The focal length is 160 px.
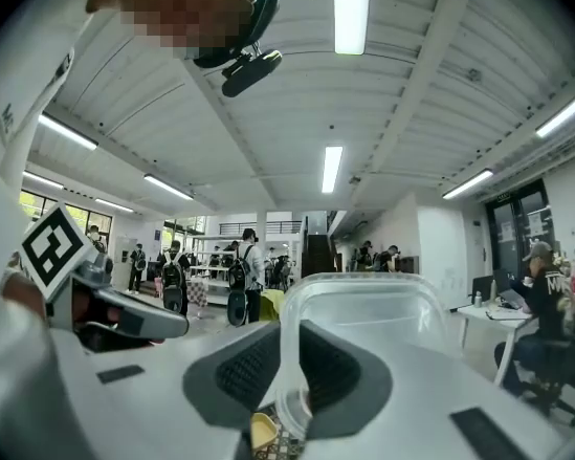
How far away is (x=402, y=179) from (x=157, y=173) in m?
4.918

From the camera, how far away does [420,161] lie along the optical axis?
85.10 inches

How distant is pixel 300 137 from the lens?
6.754 ft

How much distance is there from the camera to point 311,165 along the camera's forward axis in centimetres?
268.2

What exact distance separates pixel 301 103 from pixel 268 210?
9.754 ft

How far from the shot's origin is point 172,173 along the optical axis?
2.747 m

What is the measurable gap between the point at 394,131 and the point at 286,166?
5.780ft

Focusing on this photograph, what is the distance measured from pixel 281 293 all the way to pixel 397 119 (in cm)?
287.1

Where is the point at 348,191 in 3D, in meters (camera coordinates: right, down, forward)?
(1.428, -0.928, 3.564)

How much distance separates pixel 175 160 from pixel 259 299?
276.0cm

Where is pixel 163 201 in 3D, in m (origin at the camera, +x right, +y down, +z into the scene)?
(-3.646, -0.890, 3.986)

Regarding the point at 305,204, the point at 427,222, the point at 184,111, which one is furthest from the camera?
the point at 305,204

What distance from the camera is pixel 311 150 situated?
2.300 m

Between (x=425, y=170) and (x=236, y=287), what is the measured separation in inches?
151.48

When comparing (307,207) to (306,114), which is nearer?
(306,114)

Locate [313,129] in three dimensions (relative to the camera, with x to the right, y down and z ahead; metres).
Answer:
(0.338, -1.327, 1.894)

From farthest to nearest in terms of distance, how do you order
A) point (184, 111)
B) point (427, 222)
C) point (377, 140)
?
1. point (427, 222)
2. point (377, 140)
3. point (184, 111)

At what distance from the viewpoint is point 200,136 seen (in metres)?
1.945

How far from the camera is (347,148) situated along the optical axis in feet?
7.194

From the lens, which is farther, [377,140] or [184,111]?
[377,140]

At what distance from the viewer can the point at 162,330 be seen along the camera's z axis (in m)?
0.117

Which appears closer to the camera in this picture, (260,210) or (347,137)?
(347,137)

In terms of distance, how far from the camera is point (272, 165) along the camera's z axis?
2.709 meters
